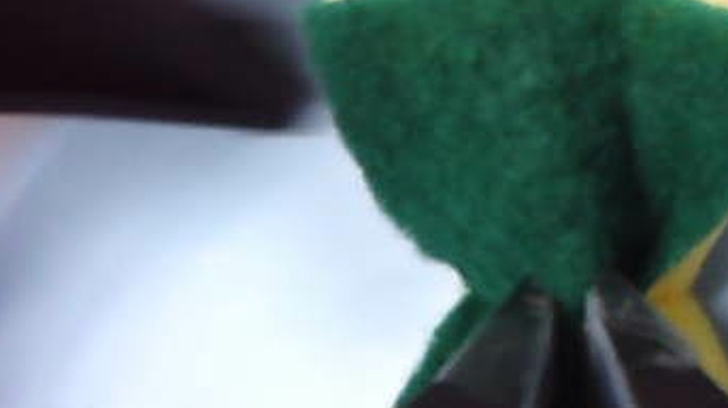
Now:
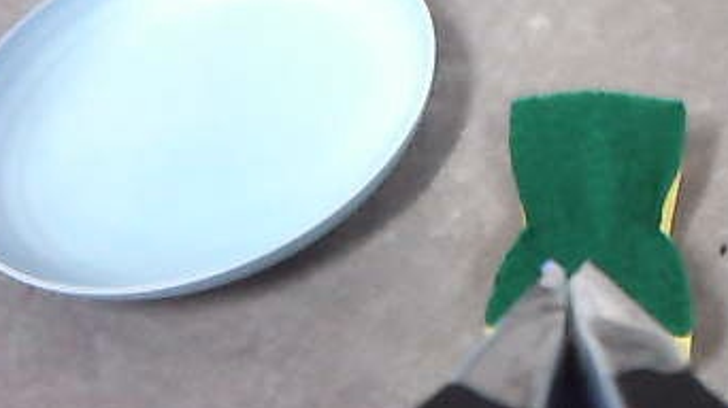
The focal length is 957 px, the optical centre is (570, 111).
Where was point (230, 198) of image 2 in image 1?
hidden
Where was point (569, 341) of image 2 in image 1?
on the gripper
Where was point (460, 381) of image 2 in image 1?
on the gripper
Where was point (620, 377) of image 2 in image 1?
on the gripper
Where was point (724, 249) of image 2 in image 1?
out of view
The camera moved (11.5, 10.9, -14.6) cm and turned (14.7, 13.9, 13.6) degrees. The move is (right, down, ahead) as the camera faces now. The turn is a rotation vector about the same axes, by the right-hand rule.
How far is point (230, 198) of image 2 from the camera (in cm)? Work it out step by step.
Same point in image 1: hidden, so can't triangulate
Depth ≈ 38.1 cm
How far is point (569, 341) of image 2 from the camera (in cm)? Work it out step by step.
Same point in image 1: it moves with the camera, so can't triangulate
Depth ≈ 11.3 cm
